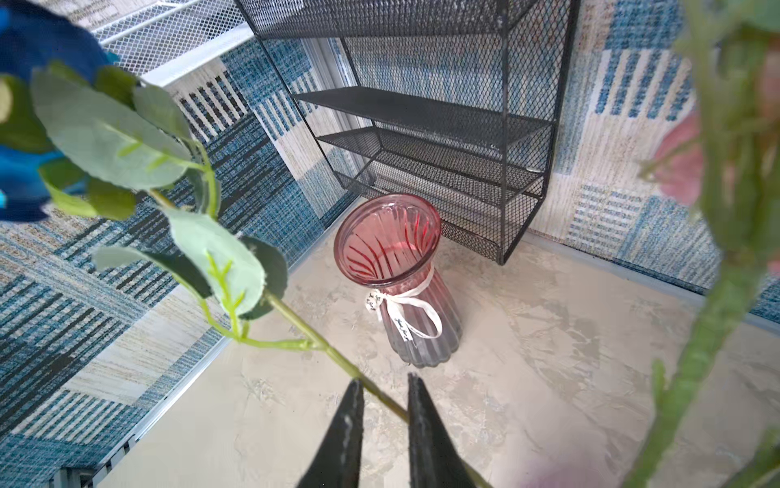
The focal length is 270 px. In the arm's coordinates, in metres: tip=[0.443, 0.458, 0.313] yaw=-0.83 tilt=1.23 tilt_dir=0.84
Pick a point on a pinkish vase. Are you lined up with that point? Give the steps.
Pinkish vase: pixel (388, 234)
Where the gripper would land if lowered vertically: (453, 476)
Error right in the image ≈ -0.021 m
Error up in the image ≈ 0.170 m
Image right, in the arm's axes = (cos(yaw), sin(yaw)) = (cos(-0.83), sin(-0.83)) = (0.675, -0.738)
Image up, in the arm's axes = (-sin(yaw), cos(yaw)) = (0.738, 0.675)
Move = error right × image right + error up × image up = -0.021 × (0.675, -0.738) + 0.170 × (0.738, 0.675) = (0.111, 0.130) m
Target = tip + move = (0.443, 0.458) + (0.111, 0.130) = (0.554, 0.588) m
Distance to move = √(0.111² + 0.130²) = 0.171 m
Lined up (within 0.02 m)? 0.171 ≥ 0.02, so no
